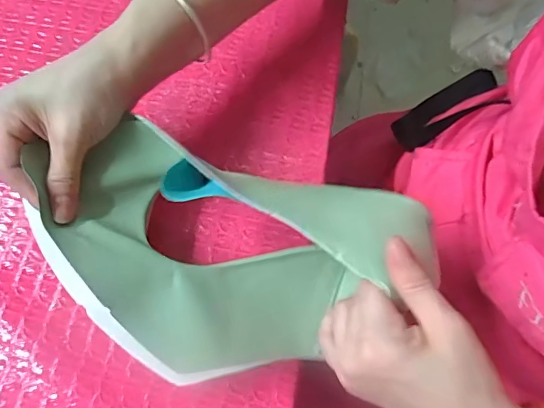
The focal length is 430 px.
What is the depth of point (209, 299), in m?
0.218
